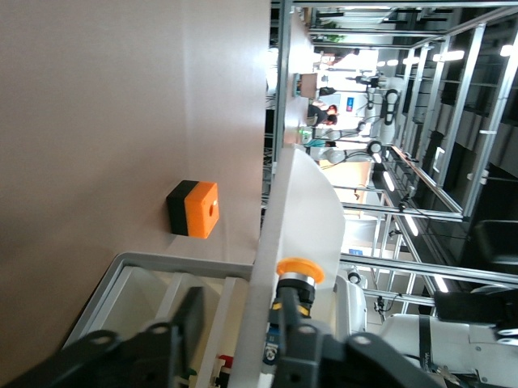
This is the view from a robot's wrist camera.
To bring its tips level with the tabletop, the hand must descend 20.9 cm.
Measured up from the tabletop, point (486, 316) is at 41.7 cm.
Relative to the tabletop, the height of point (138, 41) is 0.0 cm.
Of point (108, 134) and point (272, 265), point (272, 265) is higher.
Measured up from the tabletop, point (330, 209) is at 25.5 cm.
